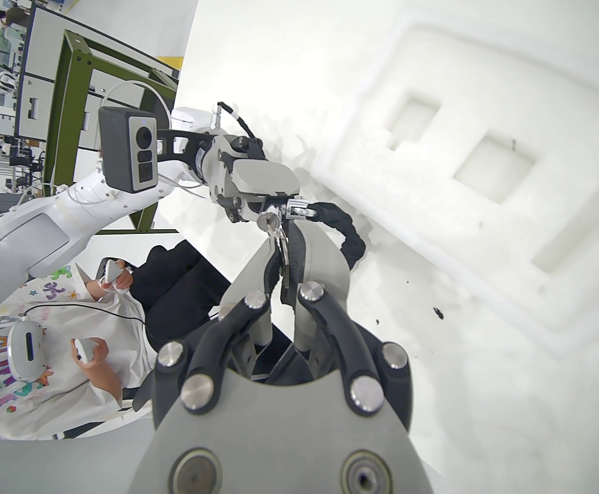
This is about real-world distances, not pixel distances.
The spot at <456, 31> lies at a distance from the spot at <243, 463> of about 0.326 metres.
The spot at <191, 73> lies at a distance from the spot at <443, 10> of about 0.505 metres.
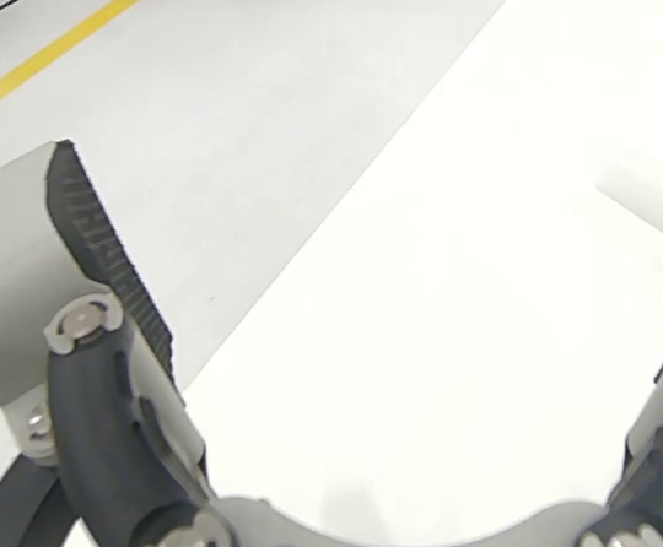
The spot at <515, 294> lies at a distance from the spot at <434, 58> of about 1.181 metres.
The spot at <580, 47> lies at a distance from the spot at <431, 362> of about 0.265 metres.
